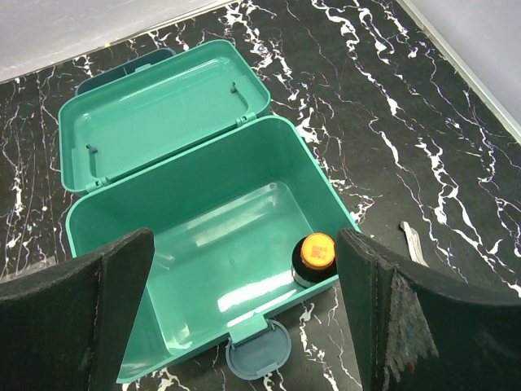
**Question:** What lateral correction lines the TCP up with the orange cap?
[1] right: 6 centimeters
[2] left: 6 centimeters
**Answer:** [1] right: 6 centimeters

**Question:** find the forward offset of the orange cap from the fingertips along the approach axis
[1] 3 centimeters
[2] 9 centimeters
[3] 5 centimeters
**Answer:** [3] 5 centimeters

